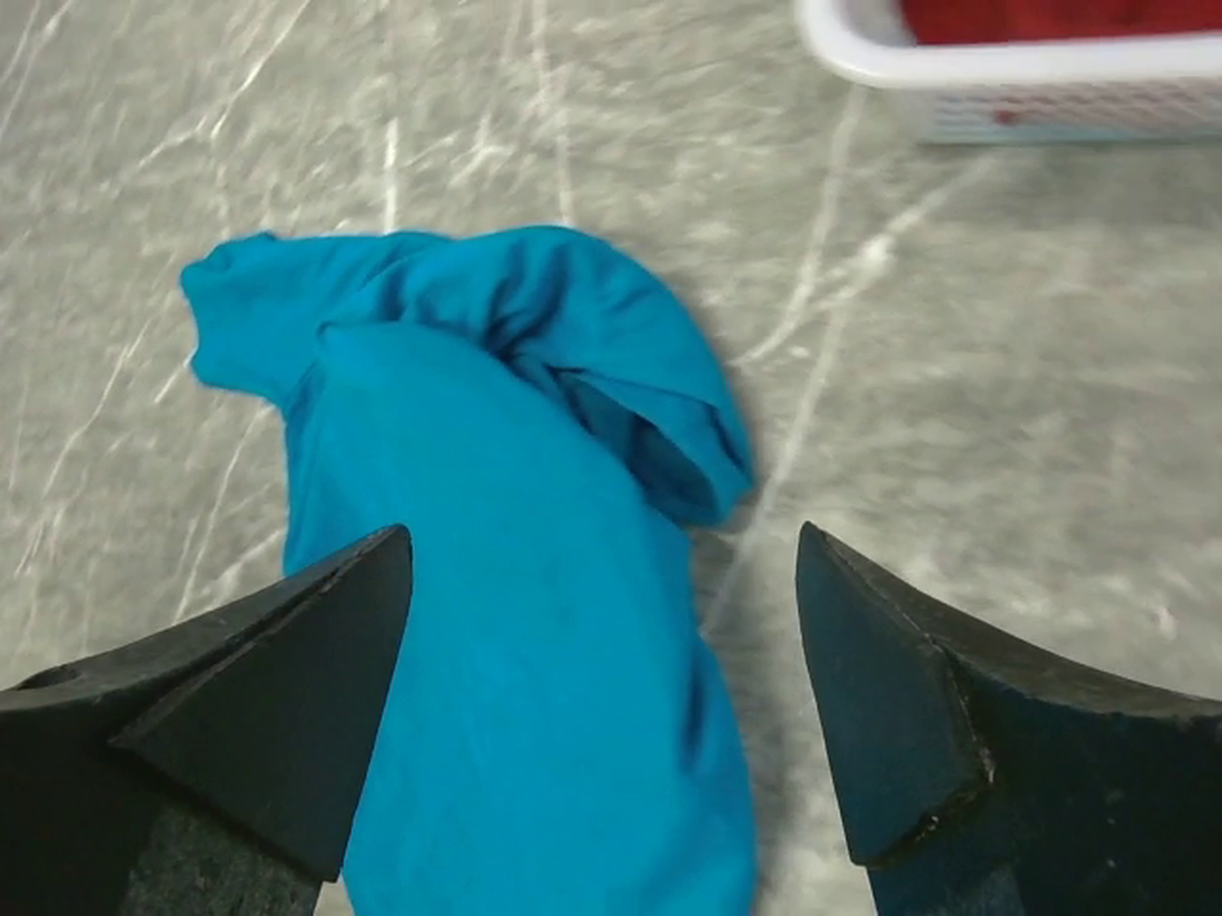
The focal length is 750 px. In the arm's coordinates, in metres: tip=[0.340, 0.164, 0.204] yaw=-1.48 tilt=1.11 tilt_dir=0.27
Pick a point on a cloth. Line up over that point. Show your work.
Cloth: pixel (510, 395)
Going straight down, the gripper lands at: (767, 579)
Offset right in the image ≈ -0.091 m
Offset up in the image ≈ 0.073 m
Image right, in the arm's axes = (cos(yaw), sin(yaw)) = (cos(-1.48), sin(-1.48)) = (0.091, -0.996)
Image up, in the arm's axes = (-sin(yaw), cos(yaw)) = (0.996, 0.091)
Move = offset right · image right + offset up · image up = -0.091 · (0.091, -0.996) + 0.073 · (0.996, 0.091) = (0.064, 0.097) m
Target = tip + move = (0.340, 0.164) + (0.064, 0.097) = (0.404, 0.261) m
Length of the move = √(0.064² + 0.097²) = 0.116 m
Lined up before the move (within 0.02 m)? 0.116 ≥ 0.02, so no
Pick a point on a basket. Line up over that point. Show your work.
Basket: pixel (1135, 86)
Going straight down, the gripper lands at: (767, 579)
Offset right in the image ≈ 0.135 m
Offset up in the image ≈ 0.148 m
Image right, in the arm's axes = (cos(yaw), sin(yaw)) = (cos(-1.48), sin(-1.48)) = (0.091, -0.996)
Image up, in the arm's axes = (-sin(yaw), cos(yaw)) = (0.996, 0.091)
Move = offset right · image right + offset up · image up = 0.135 · (0.091, -0.996) + 0.148 · (0.996, 0.091) = (0.160, -0.121) m
Target = tip + move = (0.340, 0.164) + (0.160, -0.121) = (0.500, 0.043) m
Length of the move = √(0.160² + (-0.121)²) = 0.201 m
Lined up before the move (within 0.02 m)? 0.201 ≥ 0.02, so no
